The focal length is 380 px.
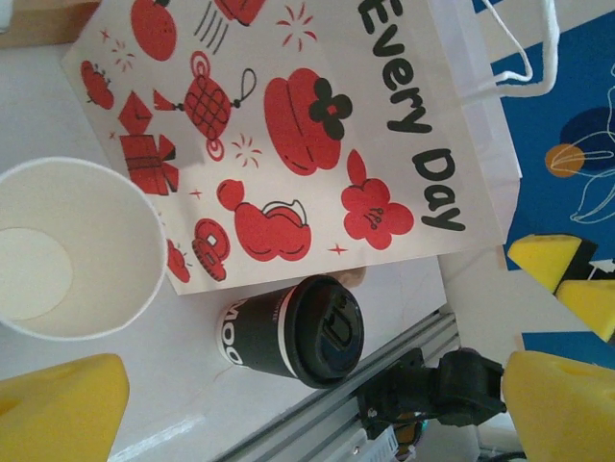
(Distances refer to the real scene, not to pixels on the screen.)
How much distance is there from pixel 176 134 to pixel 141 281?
0.105 metres

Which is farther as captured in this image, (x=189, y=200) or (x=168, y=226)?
(x=168, y=226)

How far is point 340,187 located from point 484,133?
0.390 feet

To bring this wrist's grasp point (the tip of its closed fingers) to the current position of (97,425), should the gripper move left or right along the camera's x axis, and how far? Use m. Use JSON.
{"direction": "left", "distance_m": 0.048}

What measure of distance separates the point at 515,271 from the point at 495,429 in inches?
12.69

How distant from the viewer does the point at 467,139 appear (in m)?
0.163

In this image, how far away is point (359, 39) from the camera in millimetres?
170

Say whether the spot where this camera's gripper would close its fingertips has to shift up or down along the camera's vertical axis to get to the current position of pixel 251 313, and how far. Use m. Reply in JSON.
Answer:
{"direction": "down", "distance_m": 0.035}

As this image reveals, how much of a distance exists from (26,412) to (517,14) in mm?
918

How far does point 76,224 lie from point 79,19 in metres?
0.157

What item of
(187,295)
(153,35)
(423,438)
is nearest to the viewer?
(153,35)

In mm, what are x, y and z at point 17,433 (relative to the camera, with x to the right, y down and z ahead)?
(-48, 33, 62)

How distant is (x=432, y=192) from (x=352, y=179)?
4.3 cm

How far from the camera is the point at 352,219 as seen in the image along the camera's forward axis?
0.212m

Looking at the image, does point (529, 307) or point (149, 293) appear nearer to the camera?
point (149, 293)

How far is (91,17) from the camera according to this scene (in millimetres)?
255

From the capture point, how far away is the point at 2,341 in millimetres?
233

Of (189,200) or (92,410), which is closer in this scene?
(92,410)

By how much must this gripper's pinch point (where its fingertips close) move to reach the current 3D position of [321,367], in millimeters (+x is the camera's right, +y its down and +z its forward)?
(8, 65, 182)

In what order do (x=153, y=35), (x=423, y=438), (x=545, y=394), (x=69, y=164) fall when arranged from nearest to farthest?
(x=545, y=394), (x=69, y=164), (x=153, y=35), (x=423, y=438)

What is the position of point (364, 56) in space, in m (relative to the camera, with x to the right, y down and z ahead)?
(0.026, -0.079, 0.172)

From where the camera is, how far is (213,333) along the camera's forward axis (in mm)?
352

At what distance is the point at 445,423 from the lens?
488mm

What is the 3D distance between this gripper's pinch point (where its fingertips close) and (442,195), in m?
0.118

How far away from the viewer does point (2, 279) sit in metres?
0.237

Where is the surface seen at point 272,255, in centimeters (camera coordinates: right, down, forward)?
(-2.4, 1.7, 25.5)

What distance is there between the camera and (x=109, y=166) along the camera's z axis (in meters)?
0.307
